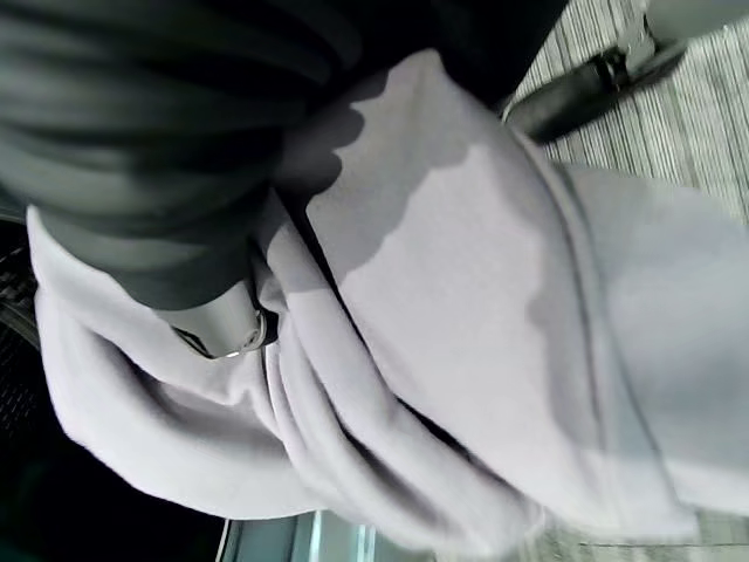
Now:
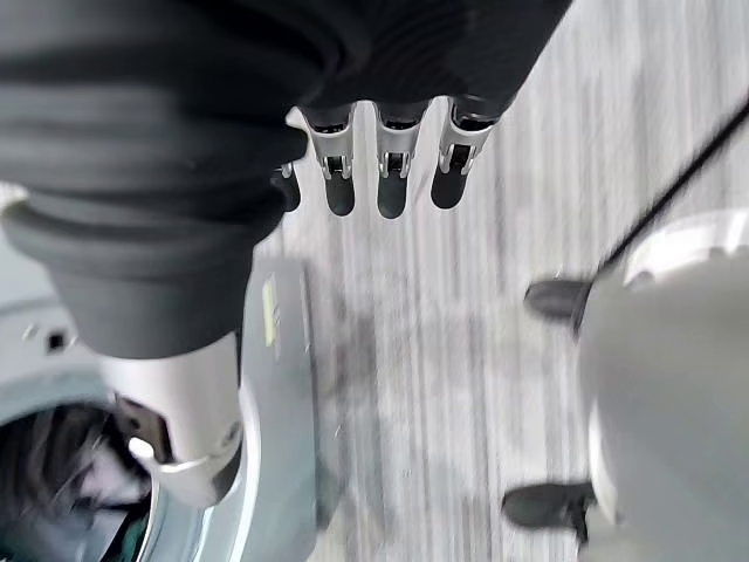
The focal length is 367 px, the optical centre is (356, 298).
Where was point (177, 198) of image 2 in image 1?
on the gripper
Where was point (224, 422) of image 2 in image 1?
on the gripper
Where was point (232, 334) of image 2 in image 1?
on the gripper
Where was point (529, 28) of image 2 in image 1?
on the gripper
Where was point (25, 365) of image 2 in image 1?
out of view
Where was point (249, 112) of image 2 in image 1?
on the gripper
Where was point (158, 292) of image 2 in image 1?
on the gripper
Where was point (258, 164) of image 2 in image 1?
on the gripper
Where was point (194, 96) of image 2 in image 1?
on the gripper
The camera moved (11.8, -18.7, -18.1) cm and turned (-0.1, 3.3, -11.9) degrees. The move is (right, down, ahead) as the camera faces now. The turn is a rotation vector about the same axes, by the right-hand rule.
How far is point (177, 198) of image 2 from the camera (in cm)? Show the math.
In image 1: it moves with the camera, so can't triangulate
Depth by eye ≈ 4.9 cm
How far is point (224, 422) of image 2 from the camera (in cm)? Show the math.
In image 1: it moves with the camera, so can't triangulate
Depth by eye ≈ 7.3 cm
